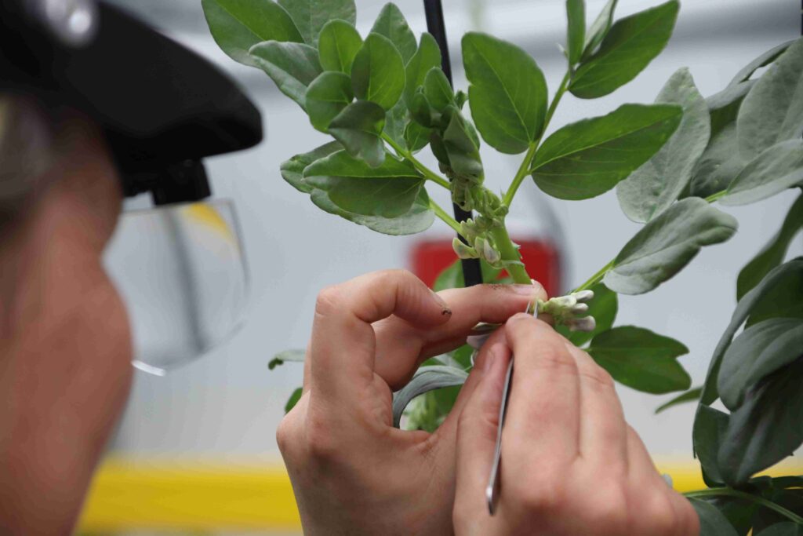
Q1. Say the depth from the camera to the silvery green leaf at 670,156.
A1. 485 millimetres

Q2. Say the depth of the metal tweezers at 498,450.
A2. 428 millimetres

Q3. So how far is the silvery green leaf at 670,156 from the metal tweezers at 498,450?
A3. 156 millimetres

